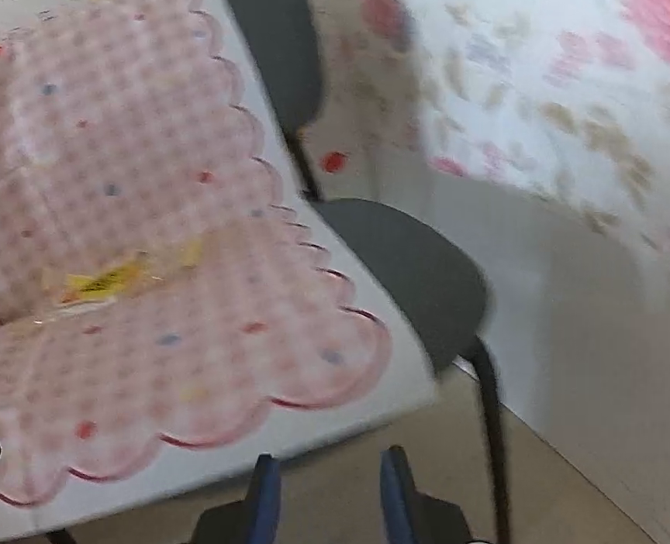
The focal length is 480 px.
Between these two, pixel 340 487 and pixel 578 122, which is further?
pixel 340 487

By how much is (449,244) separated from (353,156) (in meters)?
0.570

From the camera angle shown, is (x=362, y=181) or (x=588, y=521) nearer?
(x=588, y=521)

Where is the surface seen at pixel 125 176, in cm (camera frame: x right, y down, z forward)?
(-25.5, -12.6, 54.3)

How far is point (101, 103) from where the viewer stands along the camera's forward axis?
508 mm

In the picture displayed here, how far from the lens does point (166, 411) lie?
297 mm

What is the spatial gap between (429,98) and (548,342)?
407mm

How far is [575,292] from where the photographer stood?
568 millimetres

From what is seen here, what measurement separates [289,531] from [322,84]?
2.151 ft

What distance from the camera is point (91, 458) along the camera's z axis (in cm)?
27.2

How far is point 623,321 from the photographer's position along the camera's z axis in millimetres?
503

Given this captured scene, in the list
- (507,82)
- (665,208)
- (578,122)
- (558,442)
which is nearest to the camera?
(665,208)

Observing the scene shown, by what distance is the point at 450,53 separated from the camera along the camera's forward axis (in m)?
0.611

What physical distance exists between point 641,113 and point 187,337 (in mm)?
475

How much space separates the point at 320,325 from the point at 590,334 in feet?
1.356

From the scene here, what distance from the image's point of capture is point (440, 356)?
1.013ft

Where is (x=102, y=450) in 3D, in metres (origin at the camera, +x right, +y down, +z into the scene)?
(-0.156, 0.114, 0.275)

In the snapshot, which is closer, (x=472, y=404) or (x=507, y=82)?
(x=507, y=82)

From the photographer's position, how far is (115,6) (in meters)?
0.498

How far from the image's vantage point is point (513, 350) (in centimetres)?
74.5

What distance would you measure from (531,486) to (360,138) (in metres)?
0.706

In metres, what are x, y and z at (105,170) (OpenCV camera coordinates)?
(-0.277, -0.135, 0.533)

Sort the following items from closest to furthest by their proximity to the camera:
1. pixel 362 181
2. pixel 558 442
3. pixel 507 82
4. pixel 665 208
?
pixel 665 208
pixel 507 82
pixel 558 442
pixel 362 181
